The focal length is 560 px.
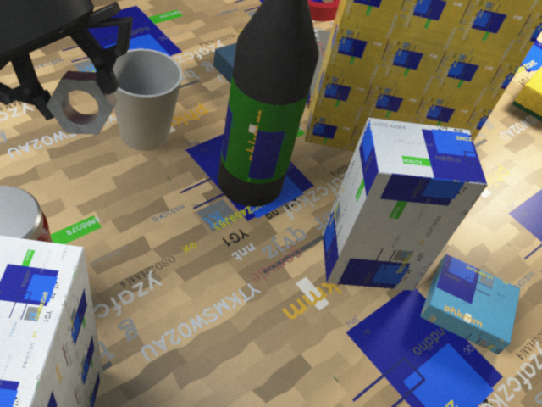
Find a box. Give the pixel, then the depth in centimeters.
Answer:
(400,203), 48.3 centimeters

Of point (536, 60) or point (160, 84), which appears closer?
point (160, 84)

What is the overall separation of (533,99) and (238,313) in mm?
552

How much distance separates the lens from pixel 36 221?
1.350ft

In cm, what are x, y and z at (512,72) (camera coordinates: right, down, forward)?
(25.8, -14.0, 60.1)

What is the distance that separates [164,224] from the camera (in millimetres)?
596

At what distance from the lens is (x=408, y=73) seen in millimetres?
617

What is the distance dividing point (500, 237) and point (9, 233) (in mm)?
528

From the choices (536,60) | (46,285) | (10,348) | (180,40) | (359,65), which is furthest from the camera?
(536,60)

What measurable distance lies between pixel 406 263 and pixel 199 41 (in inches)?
17.81

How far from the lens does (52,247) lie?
13.39 inches

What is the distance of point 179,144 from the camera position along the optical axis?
0.673 m

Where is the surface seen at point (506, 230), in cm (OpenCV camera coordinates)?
(28.2, 3.2, 67.4)

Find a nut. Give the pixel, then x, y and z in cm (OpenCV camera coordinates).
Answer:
(73, 117), at (-13.9, -6.0, 39.4)

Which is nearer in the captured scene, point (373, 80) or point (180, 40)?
point (373, 80)

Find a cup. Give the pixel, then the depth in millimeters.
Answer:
[146, 111], 599 millimeters

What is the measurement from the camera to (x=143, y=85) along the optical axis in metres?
0.656

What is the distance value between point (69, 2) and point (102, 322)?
0.291 metres

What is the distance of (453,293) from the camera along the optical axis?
569mm

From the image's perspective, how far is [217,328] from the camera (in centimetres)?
53.1
